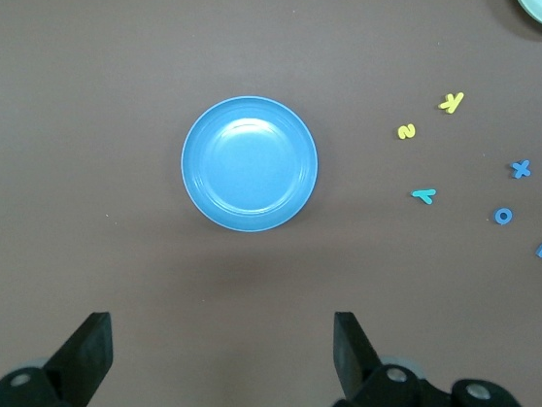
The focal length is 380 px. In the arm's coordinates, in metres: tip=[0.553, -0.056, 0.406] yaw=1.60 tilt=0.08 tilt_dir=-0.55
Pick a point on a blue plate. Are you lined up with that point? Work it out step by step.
Blue plate: pixel (250, 161)
Where the gripper would land: (252, 178)
Gap right in the image ≈ -0.002 m
Gap up in the image ≈ 0.026 m
Image right, in the arm's axes = (cos(yaw), sin(yaw)) = (cos(1.60), sin(1.60)) = (-0.029, 1.000)
Image up, in the arm's axes = (-sin(yaw), cos(yaw)) = (-1.000, -0.029)
Move = gap right * image right + gap up * image up = -0.002 * (-0.029, 1.000) + 0.026 * (-1.000, -0.029) = (-0.026, -0.003) m
Target = tip + move = (0.553, -0.056) + (-0.026, -0.003) = (0.527, -0.059) m
Distance to move = sqrt((-0.026)^2 + (-0.003)^2) = 0.026 m
Lined up (within 0.02 m)? 0.026 >= 0.02, so no
